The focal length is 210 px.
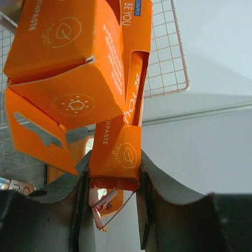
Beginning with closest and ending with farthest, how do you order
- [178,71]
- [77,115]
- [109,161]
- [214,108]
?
1. [77,115]
2. [109,161]
3. [178,71]
4. [214,108]

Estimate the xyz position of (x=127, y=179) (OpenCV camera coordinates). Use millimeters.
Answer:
(1, 28, 108)

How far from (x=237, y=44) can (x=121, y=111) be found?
0.520m

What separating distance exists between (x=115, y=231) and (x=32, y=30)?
3.464 ft

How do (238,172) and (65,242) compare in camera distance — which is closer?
(65,242)

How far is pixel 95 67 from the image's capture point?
2.51 inches

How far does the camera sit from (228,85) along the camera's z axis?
733 millimetres

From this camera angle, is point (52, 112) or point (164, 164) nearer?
point (52, 112)

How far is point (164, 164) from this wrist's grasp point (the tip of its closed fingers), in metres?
0.877

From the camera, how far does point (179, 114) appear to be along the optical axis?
1.001 metres

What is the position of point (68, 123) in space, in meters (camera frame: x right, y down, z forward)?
(-0.025, -0.001, 0.087)

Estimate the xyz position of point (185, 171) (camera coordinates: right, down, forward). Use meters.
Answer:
(0.274, 0.212, 0.956)

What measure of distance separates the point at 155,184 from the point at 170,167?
0.933 m

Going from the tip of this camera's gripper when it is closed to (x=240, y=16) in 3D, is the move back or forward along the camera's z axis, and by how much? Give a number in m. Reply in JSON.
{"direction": "forward", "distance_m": 0.247}

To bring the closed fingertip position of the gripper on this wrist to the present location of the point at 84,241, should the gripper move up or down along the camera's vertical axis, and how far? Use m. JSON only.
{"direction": "down", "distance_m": 0.026}

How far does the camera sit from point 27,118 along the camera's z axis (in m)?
0.071

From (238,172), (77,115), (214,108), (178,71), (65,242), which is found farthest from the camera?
(214,108)

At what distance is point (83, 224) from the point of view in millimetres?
78

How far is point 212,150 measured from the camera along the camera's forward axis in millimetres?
946

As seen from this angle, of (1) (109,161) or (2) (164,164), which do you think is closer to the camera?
(1) (109,161)

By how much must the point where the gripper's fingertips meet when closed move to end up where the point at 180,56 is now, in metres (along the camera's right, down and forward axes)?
(0.059, -0.085, 0.047)

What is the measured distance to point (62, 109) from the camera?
79mm

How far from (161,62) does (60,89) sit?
152 millimetres

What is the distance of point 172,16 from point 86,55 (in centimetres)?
18.1

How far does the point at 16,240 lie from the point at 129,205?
1.017 m

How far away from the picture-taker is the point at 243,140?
92.1cm

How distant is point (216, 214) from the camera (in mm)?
32
